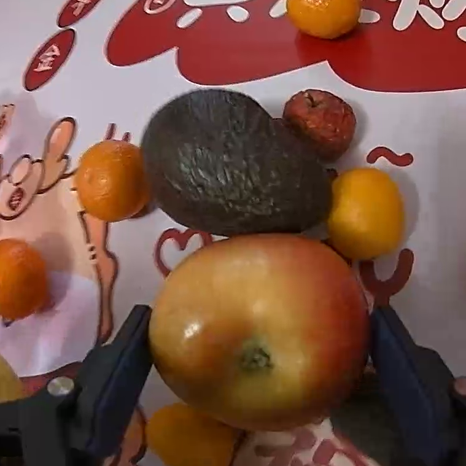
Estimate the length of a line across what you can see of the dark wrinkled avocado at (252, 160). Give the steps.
Real size ≈ 6.8 cm
Opposite edges: (143, 166), (319, 157)
Size in pixels = √((319 − 143)² + (166 − 157)²) = 176 px
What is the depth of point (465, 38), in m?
0.175
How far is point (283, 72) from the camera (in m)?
0.194
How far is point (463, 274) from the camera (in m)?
0.141
